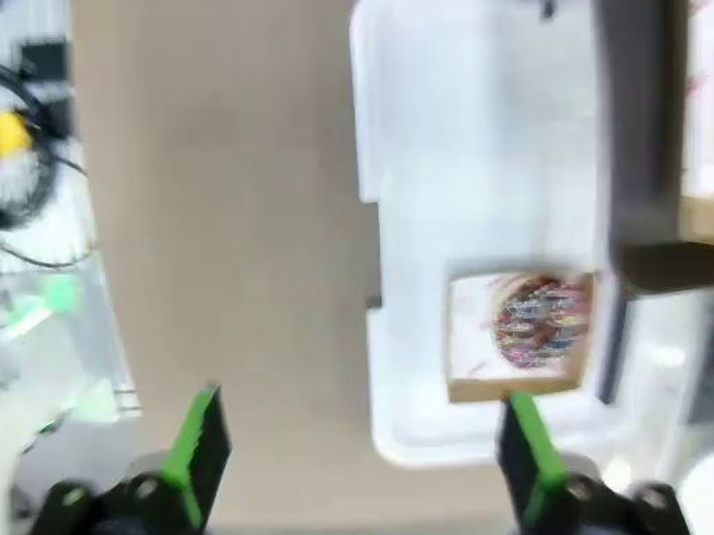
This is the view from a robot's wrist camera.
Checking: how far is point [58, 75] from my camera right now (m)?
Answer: 0.471
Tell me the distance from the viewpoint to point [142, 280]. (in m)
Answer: 0.426
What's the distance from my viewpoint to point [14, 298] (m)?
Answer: 0.518
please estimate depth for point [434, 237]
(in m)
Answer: 0.411
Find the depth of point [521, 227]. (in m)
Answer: 0.409
